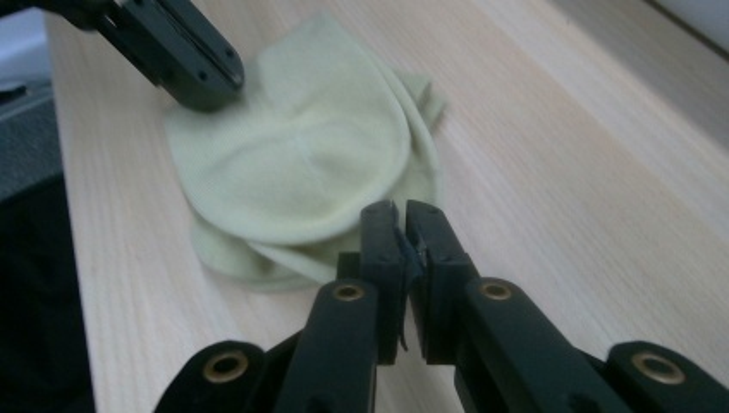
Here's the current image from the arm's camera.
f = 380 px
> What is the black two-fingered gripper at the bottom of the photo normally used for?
It is normally used for grasping and moving objects.
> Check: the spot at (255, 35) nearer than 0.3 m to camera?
yep
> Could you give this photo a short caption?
Robot grippers near a crumpled pale green fabric
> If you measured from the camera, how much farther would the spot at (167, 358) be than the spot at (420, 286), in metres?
0.041 m
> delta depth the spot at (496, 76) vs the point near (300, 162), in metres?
0.037 m
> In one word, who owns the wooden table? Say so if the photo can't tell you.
Unknown
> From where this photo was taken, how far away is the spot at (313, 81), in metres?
0.135 m
